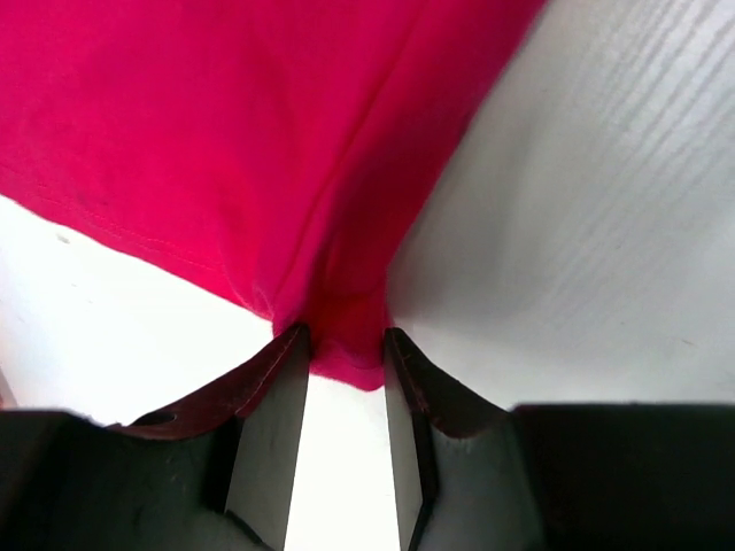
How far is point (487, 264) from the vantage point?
13.3 cm

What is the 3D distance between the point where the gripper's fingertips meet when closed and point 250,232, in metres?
0.047

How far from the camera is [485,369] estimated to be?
15.7 centimetres

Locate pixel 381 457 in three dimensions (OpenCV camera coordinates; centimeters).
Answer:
(0.9, 8.3, 21.3)

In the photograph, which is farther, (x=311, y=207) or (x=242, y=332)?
(x=242, y=332)

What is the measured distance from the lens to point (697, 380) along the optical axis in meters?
0.130

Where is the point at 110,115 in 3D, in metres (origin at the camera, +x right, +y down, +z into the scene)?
(-0.083, -0.055, 0.147)

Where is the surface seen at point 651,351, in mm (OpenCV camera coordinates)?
(84, 20, 130)

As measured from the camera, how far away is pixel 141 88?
0.448 feet

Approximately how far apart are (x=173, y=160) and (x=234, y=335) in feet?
0.267

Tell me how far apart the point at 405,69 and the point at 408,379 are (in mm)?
71

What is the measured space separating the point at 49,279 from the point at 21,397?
0.184 m

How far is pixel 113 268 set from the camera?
200mm

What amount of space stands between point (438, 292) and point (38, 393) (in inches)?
12.99

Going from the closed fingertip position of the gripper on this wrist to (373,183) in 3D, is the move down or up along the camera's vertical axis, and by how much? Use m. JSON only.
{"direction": "up", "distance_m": 0.044}

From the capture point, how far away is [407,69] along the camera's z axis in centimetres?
10.5

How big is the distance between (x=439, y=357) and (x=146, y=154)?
123 millimetres

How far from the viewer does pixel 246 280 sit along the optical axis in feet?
0.530

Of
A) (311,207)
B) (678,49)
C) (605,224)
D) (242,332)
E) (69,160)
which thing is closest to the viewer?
(678,49)

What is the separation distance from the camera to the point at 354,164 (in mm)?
121

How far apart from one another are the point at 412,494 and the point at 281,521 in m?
0.051

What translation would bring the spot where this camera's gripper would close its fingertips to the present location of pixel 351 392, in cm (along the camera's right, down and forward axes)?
(0.1, 3.0, 4.2)

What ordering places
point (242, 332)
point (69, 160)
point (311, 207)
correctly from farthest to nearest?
point (242, 332)
point (69, 160)
point (311, 207)

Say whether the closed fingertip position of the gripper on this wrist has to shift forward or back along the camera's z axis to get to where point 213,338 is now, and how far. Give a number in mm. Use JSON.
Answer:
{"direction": "forward", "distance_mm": 55}

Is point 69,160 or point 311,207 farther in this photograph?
point 69,160

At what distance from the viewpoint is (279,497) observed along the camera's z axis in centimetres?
10.9

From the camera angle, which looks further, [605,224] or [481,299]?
[481,299]
